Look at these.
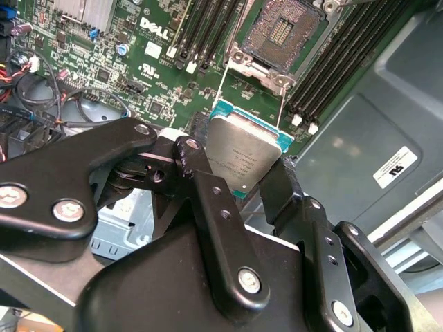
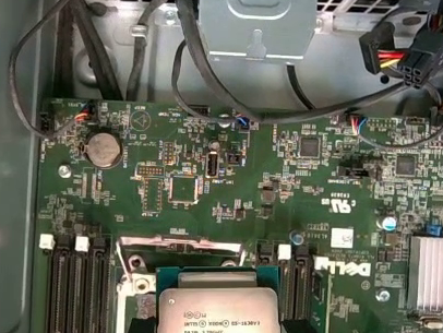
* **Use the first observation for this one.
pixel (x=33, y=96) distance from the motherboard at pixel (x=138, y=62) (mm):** 120
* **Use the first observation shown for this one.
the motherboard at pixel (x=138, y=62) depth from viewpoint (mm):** 259
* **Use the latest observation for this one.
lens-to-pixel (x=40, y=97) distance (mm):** 254
